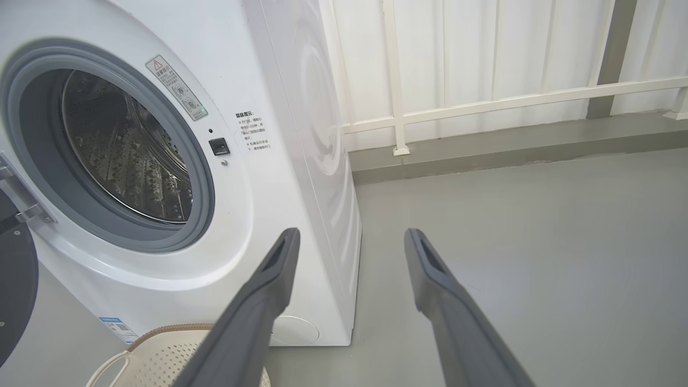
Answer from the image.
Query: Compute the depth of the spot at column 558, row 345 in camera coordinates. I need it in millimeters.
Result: approximately 441 millimeters
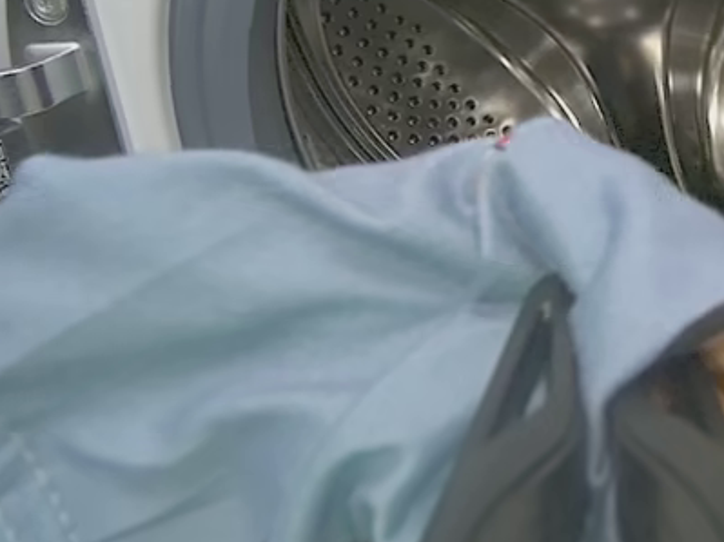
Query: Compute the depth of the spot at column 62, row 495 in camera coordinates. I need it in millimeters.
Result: approximately 108 millimeters
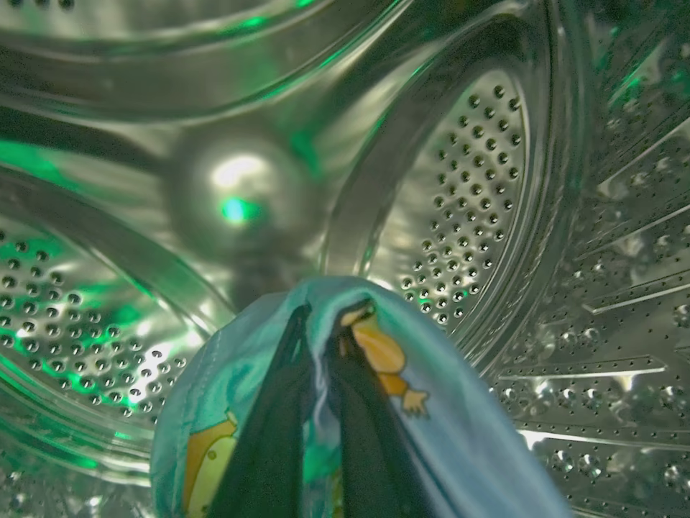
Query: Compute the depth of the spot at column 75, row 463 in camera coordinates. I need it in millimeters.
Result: approximately 269 millimeters
